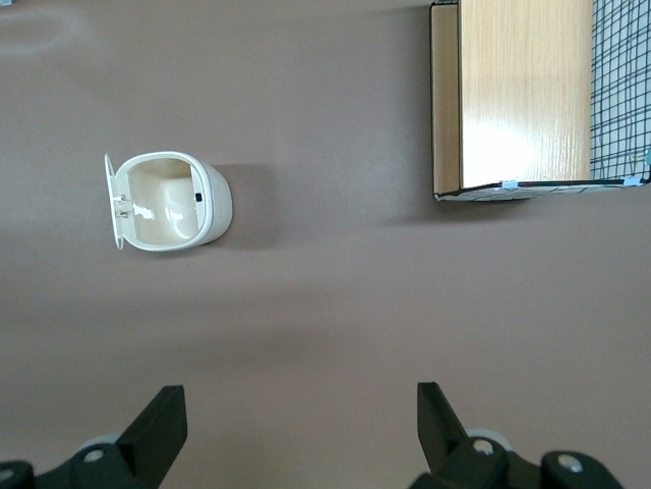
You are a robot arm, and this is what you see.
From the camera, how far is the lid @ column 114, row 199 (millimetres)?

512 millimetres.

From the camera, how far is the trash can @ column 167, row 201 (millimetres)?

571 millimetres.

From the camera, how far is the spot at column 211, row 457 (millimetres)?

684 millimetres.

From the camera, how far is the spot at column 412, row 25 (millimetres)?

616 millimetres.

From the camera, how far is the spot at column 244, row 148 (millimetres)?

641 millimetres.

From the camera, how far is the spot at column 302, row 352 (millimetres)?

664 millimetres.

